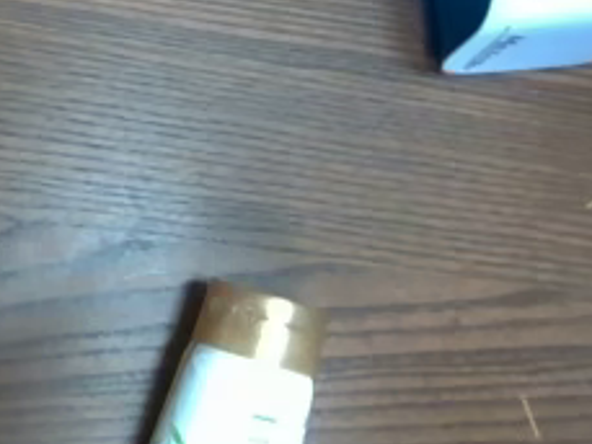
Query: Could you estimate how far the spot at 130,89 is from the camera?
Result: about 34.4 centimetres
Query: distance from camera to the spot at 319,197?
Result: about 37.0 centimetres
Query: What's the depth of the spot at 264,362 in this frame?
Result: about 31.2 centimetres
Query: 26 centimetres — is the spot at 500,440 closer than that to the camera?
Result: no
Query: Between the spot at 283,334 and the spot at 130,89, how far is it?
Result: about 11.9 centimetres
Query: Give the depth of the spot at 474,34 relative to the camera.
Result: about 35.1 centimetres
